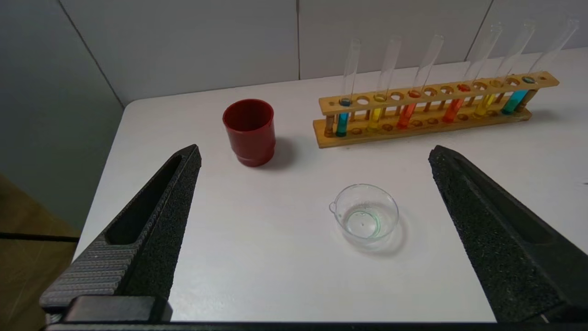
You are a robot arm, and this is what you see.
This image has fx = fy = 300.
- How far does point 65,56 sit from point 557,219 (millimetres)? Spell it out.
- eight hundred eighty-four millimetres
- Find how much deeper point 262,140 is than point 522,302 in this image. (Unit: millimetres) Spell it out.
- three hundred ninety-six millimetres
- need distance point 262,140 to point 522,302
(Unit: millimetres) Spell it out.
- four hundred fourteen millimetres
- i need the depth for point 65,56
(Unit: millimetres) Spell it out.
- five hundred sixty-seven millimetres
- Estimate the distance from the camera to point 336,110. (Unit: millimetres) Spell it out.
- four hundred seventy millimetres
- How far does the camera sit from point 256,211 (millimetres)? Spell it out.
- four hundred fifty-six millimetres
- is point 557,219 closer than 1000 millimetres to the camera
Write 1 for yes and 0 for no.
- 1
- Work out how far point 238,128 is from the camera's viewpoint. (Unit: millimetres) Spell it out.
- five hundred fifteen millimetres
